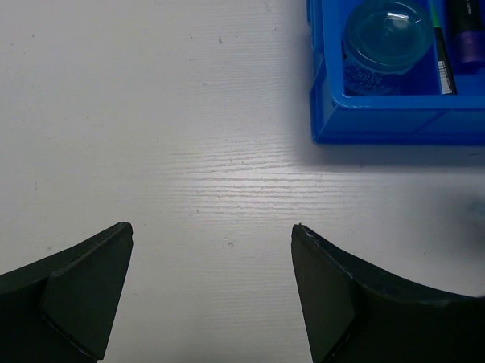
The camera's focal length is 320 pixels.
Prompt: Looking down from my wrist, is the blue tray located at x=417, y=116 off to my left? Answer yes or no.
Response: no

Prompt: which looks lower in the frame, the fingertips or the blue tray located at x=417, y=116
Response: the fingertips

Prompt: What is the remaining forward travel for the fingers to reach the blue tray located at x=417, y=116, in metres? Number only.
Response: 0.114

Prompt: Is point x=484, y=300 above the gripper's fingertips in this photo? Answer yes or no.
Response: no

